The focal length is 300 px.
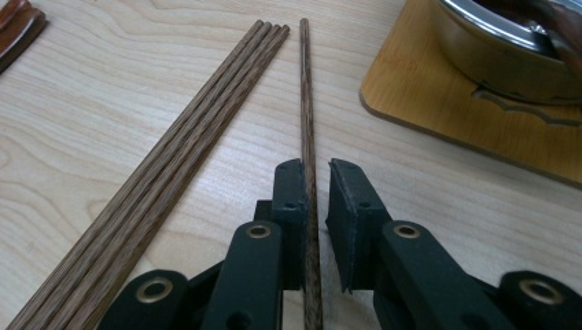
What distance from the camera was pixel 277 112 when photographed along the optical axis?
0.141 m

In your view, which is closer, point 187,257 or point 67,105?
point 187,257

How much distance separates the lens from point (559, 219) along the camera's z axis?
10.8 centimetres

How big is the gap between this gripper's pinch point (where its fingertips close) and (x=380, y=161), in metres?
0.033

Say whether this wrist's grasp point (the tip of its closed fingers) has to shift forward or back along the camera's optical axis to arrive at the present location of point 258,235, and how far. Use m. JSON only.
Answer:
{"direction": "back", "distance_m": 0.043}

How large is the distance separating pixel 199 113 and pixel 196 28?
0.215ft

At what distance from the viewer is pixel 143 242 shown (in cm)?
11.6

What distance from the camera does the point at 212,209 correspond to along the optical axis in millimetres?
123

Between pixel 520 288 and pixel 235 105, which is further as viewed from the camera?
pixel 235 105

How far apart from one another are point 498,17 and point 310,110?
0.075m

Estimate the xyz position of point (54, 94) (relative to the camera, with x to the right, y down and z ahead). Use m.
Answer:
(-0.127, -0.038, 0.160)

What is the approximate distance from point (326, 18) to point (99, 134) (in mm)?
133

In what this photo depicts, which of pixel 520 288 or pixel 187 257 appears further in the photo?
pixel 187 257

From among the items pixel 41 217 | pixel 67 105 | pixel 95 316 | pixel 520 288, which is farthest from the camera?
pixel 67 105

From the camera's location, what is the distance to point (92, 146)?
142 millimetres

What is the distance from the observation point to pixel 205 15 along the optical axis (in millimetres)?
177

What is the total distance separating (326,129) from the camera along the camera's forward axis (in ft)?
0.441

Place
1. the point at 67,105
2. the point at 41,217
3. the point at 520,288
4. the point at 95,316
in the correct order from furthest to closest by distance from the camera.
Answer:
the point at 67,105
the point at 41,217
the point at 95,316
the point at 520,288

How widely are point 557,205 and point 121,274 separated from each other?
0.165m

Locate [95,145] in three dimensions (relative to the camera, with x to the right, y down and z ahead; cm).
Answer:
(-9.4, -1.0, 14.2)

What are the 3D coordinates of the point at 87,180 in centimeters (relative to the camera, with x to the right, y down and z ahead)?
(-9.2, 0.7, 13.4)

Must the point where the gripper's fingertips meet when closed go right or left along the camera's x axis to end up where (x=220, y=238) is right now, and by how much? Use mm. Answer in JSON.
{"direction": "left", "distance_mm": 36}

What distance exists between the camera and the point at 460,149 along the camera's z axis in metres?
0.124

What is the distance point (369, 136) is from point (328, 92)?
0.030m

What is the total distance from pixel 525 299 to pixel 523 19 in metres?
0.079

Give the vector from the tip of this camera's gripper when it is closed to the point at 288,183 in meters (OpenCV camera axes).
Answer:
(-0.009, -0.001, -0.026)

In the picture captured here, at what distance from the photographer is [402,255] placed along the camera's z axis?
0.061m
